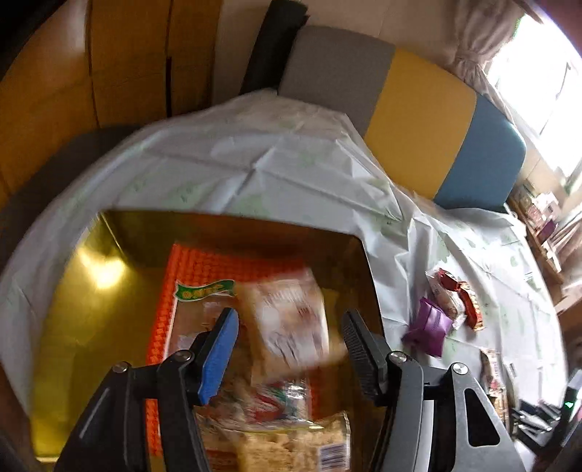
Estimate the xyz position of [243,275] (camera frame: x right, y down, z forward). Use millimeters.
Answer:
(-40, 20, 195)

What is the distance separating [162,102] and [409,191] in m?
1.102

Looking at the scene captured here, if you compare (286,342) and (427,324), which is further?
(427,324)

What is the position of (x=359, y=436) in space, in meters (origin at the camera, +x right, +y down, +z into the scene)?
(0.056, 0.146, 0.127)

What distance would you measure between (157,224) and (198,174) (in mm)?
132

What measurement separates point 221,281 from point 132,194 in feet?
0.674

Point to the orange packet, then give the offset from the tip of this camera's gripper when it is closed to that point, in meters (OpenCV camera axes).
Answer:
(196, 276), offset (-0.082, -0.014, 0.058)

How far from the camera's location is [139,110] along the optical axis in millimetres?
598

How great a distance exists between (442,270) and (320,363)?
202 mm

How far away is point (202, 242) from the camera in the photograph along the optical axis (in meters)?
0.209

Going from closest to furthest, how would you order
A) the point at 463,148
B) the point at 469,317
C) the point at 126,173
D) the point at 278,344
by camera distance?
the point at 278,344 < the point at 469,317 < the point at 126,173 < the point at 463,148

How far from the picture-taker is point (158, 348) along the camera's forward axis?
0.142 meters

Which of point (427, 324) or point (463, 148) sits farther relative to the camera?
point (463, 148)

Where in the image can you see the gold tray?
(79, 312)

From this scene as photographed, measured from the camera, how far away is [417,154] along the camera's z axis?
68.9 centimetres

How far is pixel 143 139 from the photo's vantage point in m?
0.334

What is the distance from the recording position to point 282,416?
12.3cm

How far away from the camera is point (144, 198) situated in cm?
25.1

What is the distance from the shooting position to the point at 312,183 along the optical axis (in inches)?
12.60

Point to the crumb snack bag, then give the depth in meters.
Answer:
[287, 323], 0.149 meters

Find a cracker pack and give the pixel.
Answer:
[291,448]
